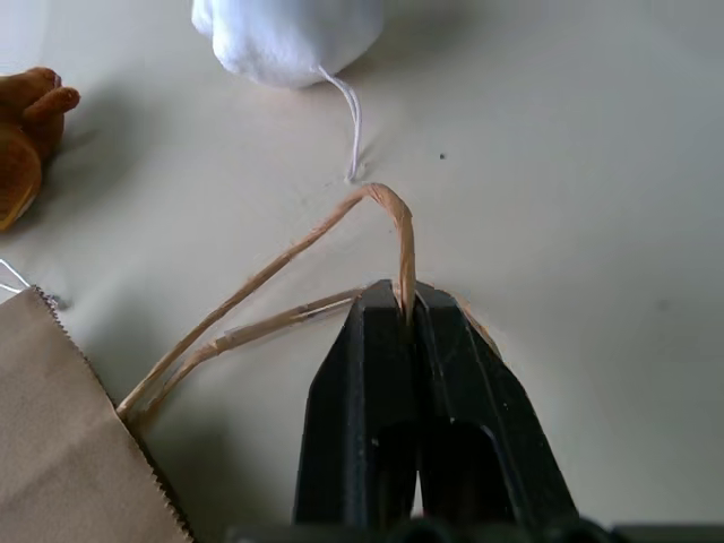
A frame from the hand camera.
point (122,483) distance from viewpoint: 11.6 centimetres
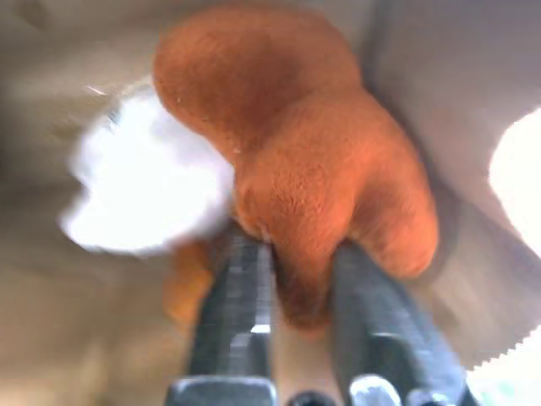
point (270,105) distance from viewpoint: 9.4 centimetres
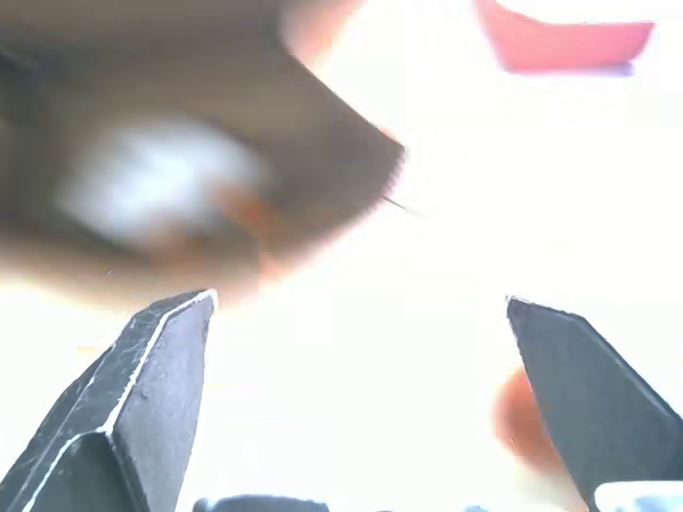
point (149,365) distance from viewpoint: 6.7 centimetres
